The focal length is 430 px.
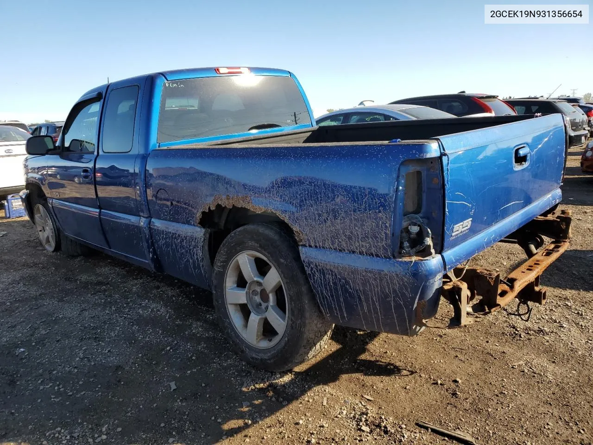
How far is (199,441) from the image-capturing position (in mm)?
2312

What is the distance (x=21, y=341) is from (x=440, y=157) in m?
3.52

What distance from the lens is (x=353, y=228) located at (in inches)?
86.7

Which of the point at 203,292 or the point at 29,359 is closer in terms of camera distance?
the point at 29,359

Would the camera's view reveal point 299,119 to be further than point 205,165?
Yes

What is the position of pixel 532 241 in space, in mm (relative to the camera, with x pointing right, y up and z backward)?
(1780, -145, -3262)

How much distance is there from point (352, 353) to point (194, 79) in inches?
104

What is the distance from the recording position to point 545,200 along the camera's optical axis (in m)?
3.11

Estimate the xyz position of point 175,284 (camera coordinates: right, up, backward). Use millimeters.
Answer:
(-1247, -639, -4469)

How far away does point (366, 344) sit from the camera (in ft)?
10.2

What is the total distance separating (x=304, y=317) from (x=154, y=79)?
2.38 metres

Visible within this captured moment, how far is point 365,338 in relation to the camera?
3178 mm

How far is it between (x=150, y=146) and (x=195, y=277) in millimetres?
1123

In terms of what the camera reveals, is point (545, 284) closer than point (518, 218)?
No

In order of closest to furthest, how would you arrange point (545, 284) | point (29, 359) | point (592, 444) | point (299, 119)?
point (592, 444)
point (29, 359)
point (545, 284)
point (299, 119)

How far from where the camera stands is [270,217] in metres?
2.92

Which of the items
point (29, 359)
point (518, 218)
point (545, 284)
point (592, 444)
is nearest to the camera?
point (592, 444)

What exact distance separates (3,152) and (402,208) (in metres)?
9.04

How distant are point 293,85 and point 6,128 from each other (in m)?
8.72

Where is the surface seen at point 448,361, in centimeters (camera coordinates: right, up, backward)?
(100, -91, -284)

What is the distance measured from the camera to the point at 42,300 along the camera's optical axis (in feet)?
14.2

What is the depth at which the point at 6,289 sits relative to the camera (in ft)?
15.4

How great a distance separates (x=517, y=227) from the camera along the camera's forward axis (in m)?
2.74
